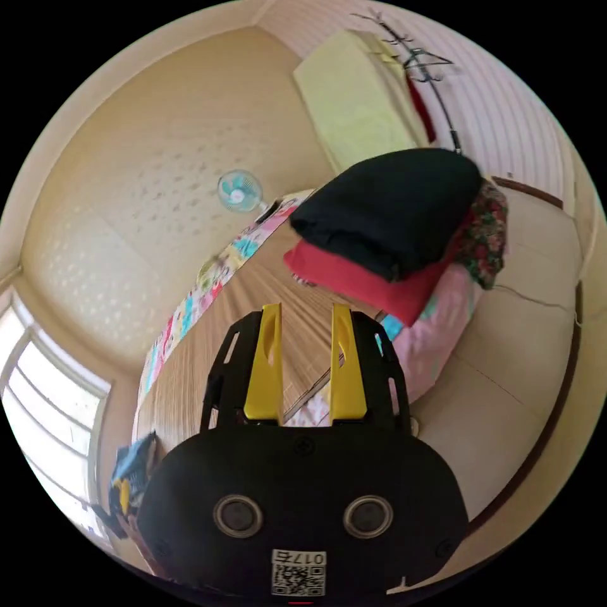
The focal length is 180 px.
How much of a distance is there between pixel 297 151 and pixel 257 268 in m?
1.228

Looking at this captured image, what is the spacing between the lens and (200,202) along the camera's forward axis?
1.124 metres

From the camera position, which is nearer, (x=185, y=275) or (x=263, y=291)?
(x=263, y=291)

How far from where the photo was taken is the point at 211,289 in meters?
1.010

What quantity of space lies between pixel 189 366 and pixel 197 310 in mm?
456

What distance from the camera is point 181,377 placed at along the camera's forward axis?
636mm

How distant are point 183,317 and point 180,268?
490 millimetres

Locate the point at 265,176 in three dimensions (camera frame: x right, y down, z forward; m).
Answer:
(-0.307, -1.056, 1.173)

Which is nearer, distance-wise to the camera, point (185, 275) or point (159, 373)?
point (159, 373)

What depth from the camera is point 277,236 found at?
801mm

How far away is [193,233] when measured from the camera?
4.006 ft

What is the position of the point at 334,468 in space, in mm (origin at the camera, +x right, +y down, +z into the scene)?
(9, 45, 38)

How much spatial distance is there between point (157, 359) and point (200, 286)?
0.669m

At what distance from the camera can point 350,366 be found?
76 mm

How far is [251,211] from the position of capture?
129.9 cm

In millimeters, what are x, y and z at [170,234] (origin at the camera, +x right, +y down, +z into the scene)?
(-1086, -608, 1132)

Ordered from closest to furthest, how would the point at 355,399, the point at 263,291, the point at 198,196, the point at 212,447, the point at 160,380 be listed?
1. the point at 212,447
2. the point at 355,399
3. the point at 263,291
4. the point at 160,380
5. the point at 198,196

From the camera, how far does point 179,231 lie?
115.9cm

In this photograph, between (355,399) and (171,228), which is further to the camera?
(171,228)

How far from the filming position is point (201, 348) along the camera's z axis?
2.137 feet

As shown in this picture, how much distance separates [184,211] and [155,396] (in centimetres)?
133.7

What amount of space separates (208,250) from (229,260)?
0.425 m

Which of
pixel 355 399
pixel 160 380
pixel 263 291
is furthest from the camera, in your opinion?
pixel 160 380
